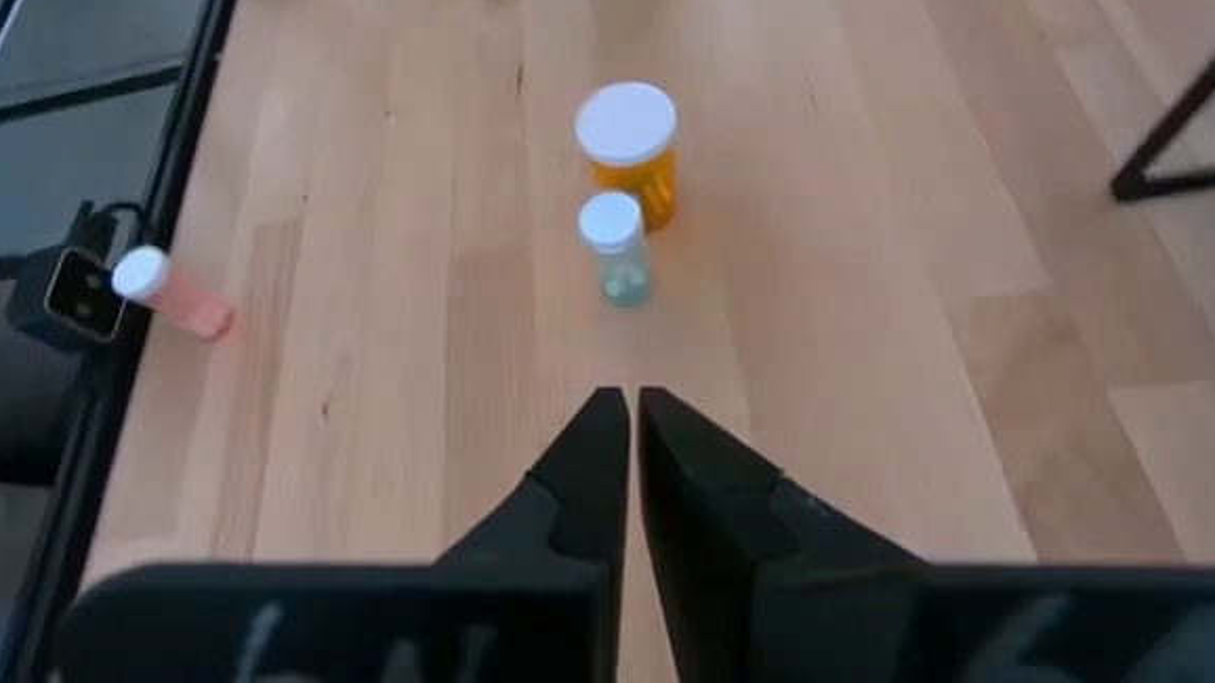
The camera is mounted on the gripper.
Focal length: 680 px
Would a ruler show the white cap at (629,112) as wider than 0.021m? Yes
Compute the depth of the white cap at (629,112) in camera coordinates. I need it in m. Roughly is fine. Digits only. 0.31
